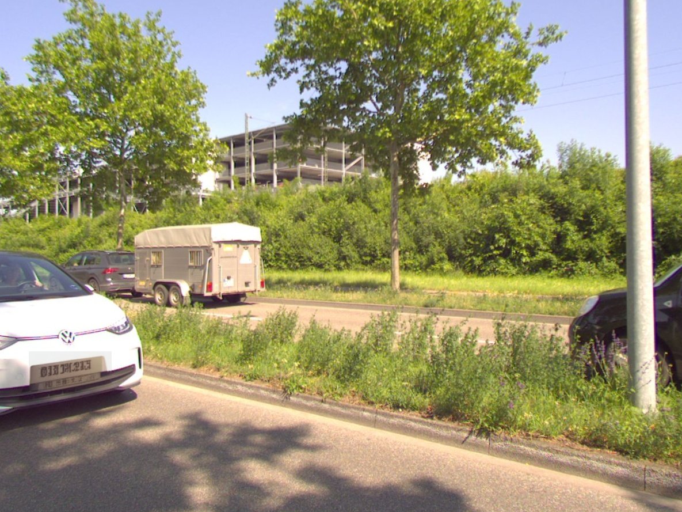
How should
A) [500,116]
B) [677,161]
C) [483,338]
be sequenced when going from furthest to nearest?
[677,161] → [500,116] → [483,338]

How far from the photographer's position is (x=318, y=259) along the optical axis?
102 feet

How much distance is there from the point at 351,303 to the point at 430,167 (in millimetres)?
7059

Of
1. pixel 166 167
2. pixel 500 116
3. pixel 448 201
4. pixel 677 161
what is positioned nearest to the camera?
pixel 500 116

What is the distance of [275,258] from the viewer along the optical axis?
1521 centimetres

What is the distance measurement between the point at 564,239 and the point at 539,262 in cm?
138

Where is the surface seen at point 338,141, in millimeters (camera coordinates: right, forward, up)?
(-89, 20928, 4068)

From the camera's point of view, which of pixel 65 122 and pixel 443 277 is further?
pixel 443 277

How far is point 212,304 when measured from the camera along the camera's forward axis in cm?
1460

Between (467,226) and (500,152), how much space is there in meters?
11.4

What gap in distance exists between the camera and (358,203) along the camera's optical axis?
120ft

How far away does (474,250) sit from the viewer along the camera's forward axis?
27825 millimetres

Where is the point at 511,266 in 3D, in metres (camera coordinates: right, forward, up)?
(7.46, 25.51, -0.45)

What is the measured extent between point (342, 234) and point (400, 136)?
15.5m

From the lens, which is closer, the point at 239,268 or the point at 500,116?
the point at 239,268

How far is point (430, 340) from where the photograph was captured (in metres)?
9.74

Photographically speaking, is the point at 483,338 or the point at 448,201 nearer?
the point at 483,338

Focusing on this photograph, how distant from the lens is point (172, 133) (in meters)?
23.9

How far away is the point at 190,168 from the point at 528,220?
48.8 feet

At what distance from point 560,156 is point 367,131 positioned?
16.8 metres

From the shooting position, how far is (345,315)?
45.0 ft

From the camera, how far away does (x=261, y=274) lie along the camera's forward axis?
48.6ft

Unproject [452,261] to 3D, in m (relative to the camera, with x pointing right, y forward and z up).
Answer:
(5.40, 28.35, -0.23)
